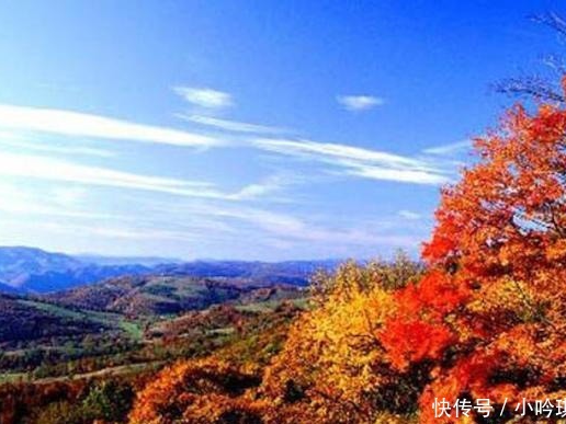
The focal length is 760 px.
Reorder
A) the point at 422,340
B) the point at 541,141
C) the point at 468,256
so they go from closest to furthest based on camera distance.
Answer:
1. the point at 541,141
2. the point at 468,256
3. the point at 422,340

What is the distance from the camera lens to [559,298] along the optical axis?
72.2 ft

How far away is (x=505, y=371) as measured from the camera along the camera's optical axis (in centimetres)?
3135

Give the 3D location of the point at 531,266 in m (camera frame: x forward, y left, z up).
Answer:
(21.80, -7.17, -1.58)

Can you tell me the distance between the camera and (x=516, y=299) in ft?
80.6

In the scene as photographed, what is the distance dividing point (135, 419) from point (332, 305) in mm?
14305

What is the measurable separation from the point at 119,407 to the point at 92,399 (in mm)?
1566

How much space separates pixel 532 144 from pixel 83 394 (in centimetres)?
3347

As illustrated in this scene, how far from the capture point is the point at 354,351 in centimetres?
3851

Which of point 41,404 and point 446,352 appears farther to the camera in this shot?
point 41,404

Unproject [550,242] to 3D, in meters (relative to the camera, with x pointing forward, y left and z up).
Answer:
(20.83, -7.37, -0.85)

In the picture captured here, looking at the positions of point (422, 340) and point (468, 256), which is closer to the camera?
point (468, 256)

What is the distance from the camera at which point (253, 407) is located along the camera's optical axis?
101 ft

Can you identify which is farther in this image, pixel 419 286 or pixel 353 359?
pixel 353 359

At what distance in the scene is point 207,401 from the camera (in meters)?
29.8

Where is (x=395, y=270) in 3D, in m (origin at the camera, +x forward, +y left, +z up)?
(60.22, -8.94, -4.62)

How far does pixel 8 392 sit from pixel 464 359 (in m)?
30.0

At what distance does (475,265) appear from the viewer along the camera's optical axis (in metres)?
24.1

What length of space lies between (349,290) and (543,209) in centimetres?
3255

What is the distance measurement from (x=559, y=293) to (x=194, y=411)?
14929mm

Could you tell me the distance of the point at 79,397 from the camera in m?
44.6

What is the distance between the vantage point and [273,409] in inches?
1269

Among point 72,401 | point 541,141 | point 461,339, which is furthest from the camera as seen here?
point 72,401
